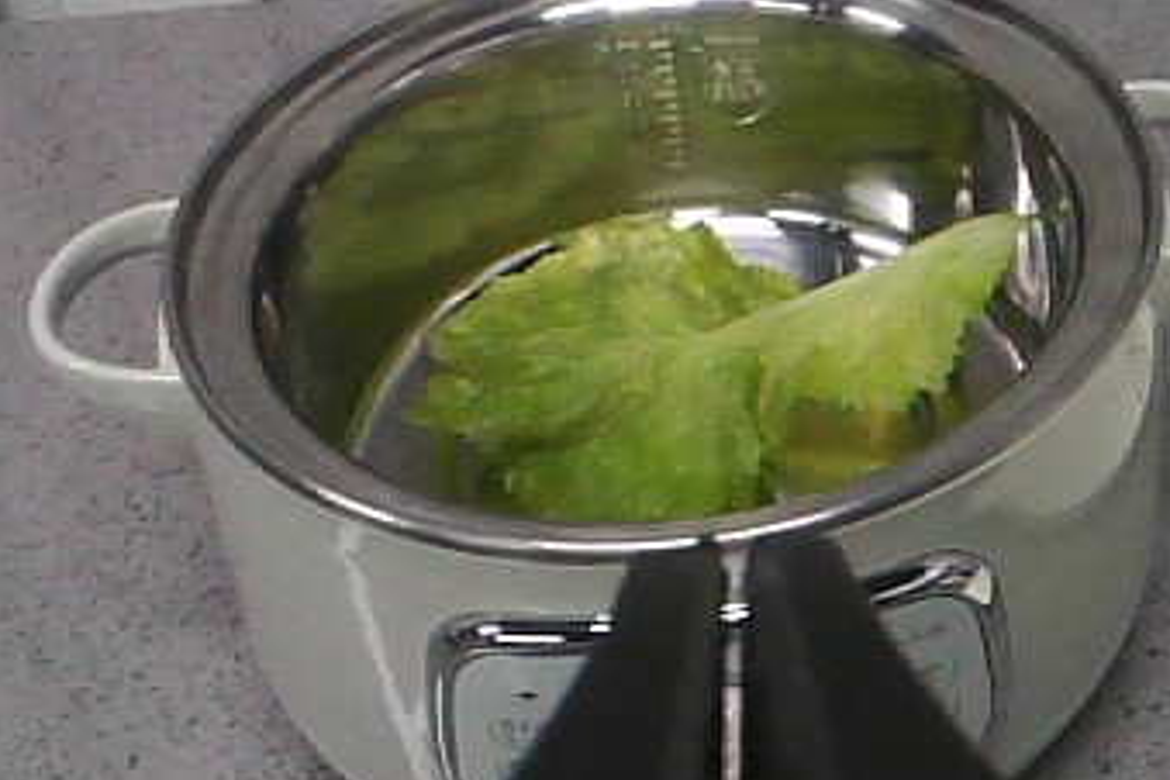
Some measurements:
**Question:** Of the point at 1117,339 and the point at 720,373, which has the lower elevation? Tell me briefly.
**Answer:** The one that's lower is the point at 720,373.

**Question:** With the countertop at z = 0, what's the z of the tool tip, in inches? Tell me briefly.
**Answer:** To bring its tips level with the countertop, the hand must descend 11.1 in.

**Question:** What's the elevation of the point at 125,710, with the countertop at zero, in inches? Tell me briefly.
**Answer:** Measured up from the countertop, the point at 125,710 is at 0.0 in.

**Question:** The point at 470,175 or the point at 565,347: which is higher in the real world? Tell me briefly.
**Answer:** Of the point at 470,175 and the point at 565,347, the point at 470,175 is higher.

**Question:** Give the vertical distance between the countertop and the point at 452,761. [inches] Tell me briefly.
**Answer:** Measured up from the countertop, the point at 452,761 is at 3.1 in.

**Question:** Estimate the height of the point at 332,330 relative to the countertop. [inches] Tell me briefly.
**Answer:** Measured up from the countertop, the point at 332,330 is at 3.4 in.

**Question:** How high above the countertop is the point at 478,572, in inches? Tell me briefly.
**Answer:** Measured up from the countertop, the point at 478,572 is at 5.1 in.

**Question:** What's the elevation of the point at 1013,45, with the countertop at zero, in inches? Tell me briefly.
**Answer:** The point at 1013,45 is 5.2 in above the countertop.

